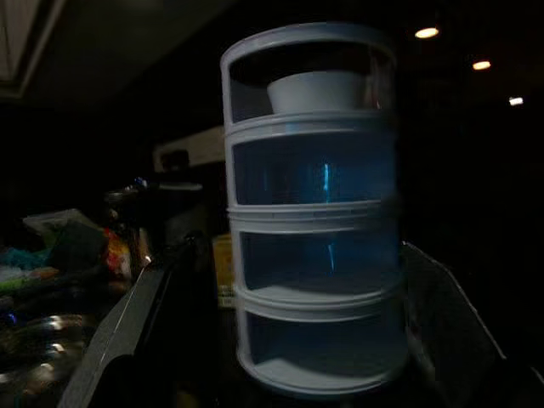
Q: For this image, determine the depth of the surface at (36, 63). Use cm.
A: 71.6
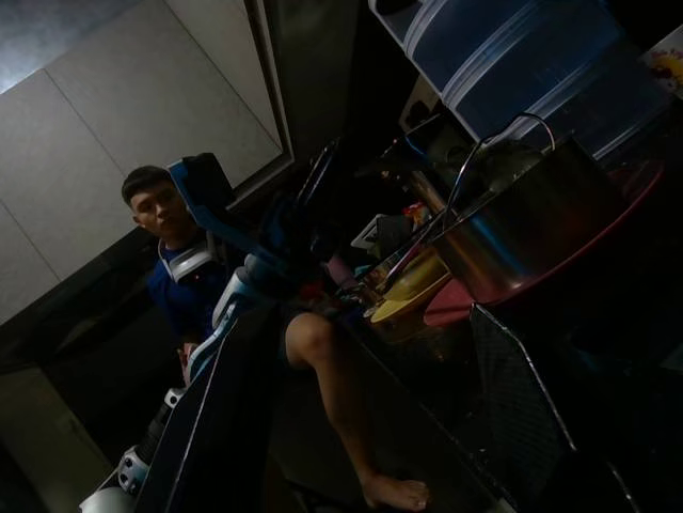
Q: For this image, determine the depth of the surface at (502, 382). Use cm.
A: 8.7
